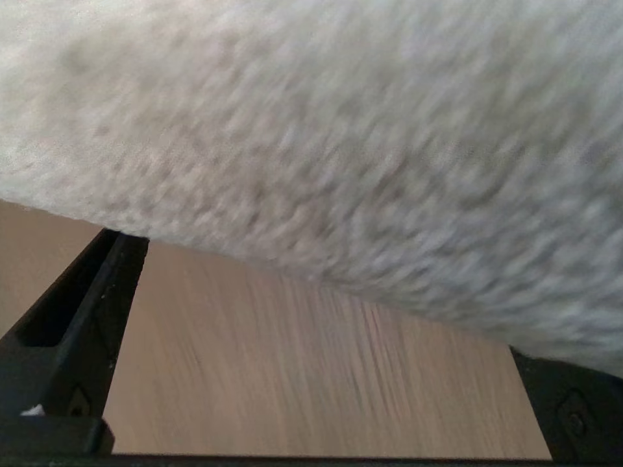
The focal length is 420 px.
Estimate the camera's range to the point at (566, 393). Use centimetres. Around 8.2 centimetres.
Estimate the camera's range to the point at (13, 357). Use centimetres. Around 6.6 centimetres.
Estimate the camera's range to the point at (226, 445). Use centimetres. Around 28.6 centimetres.
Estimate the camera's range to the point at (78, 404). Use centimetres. Around 7.1 centimetres.
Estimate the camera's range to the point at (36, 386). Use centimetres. Around 6.2 centimetres.
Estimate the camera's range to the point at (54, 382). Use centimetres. Around 6.4 centimetres.
